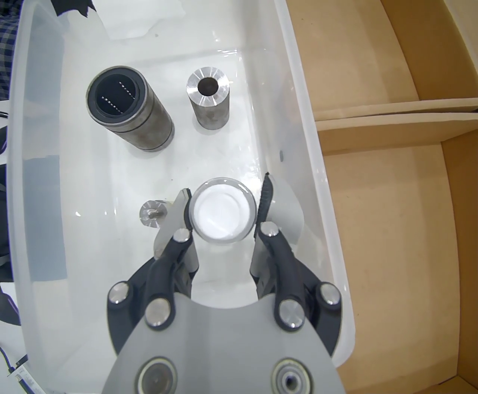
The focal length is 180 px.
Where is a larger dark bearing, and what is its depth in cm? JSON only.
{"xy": [131, 109], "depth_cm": 13.3}
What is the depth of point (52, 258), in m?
0.191
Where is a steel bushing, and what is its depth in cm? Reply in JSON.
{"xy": [208, 99], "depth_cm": 15.3}
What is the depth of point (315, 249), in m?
0.114
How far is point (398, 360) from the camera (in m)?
0.182
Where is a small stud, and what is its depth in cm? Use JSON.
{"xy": [151, 213], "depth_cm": 14.6}
